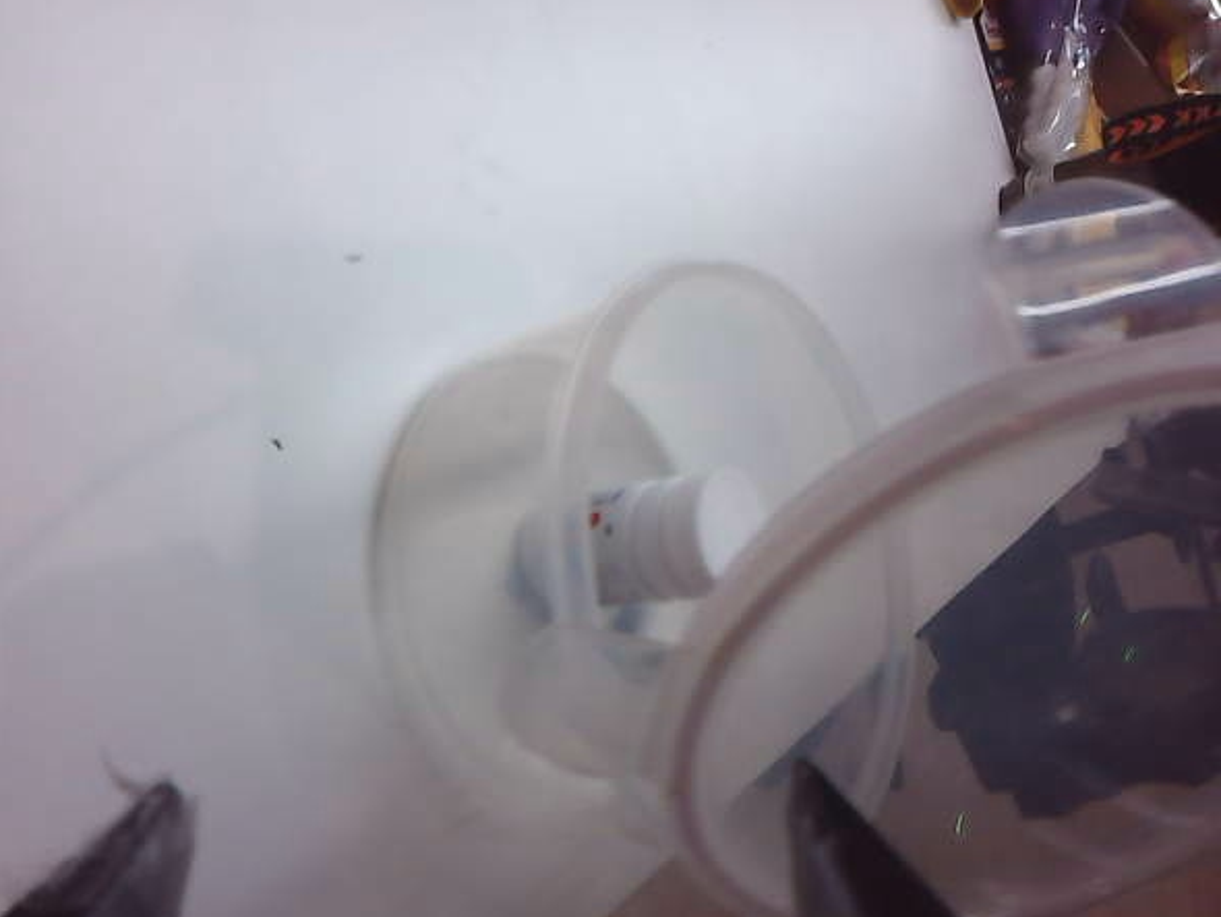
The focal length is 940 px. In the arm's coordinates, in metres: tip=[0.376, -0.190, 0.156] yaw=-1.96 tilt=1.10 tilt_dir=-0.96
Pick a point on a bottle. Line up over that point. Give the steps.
Bottle: pixel (659, 537)
Spot straight below the gripper: (38, 779)
Gap right in the image ~ 0.122 m
Gap up in the image ~ 0.062 m
Image right, in the arm's axes = (cos(yaw), sin(yaw)) = (cos(-1.96), sin(-1.96)) = (-0.379, -0.925)
Image up, in the arm's axes = (-sin(yaw), cos(yaw)) = (0.925, -0.379)
Move = gap right * image right + gap up * image up = 0.122 * (-0.379, -0.925) + 0.062 * (0.925, -0.379) = (0.011, -0.136) m
Target = tip + move = (0.376, -0.190) + (0.011, -0.136) = (0.387, -0.326) m
Length of the move = sqrt(0.011**2 + (-0.136)**2) = 0.136 m
Already lined up (within 0.02 m)? 0.136 >= 0.02, so no
